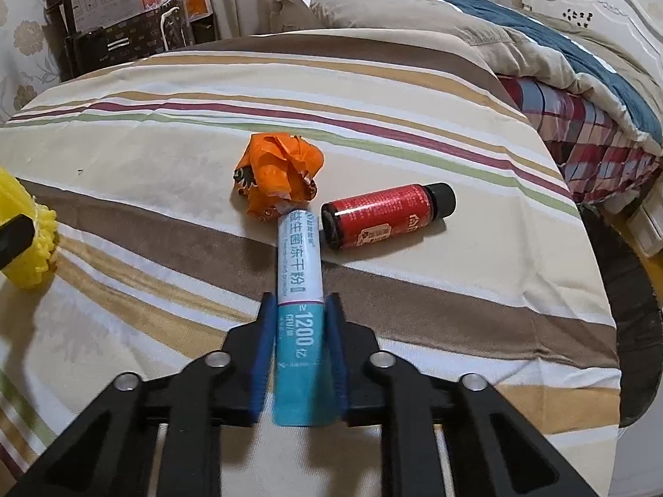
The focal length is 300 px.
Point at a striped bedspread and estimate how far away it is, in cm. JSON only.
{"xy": [155, 118], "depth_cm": 23.5}
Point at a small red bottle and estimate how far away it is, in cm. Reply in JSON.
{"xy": [380, 216], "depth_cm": 13.4}
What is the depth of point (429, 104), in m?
0.236
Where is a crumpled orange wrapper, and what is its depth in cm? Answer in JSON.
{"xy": [279, 175], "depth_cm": 13.1}
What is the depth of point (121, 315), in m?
0.124
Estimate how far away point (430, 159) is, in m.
0.189
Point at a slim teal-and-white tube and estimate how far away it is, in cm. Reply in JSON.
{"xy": [299, 285], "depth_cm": 12.1}
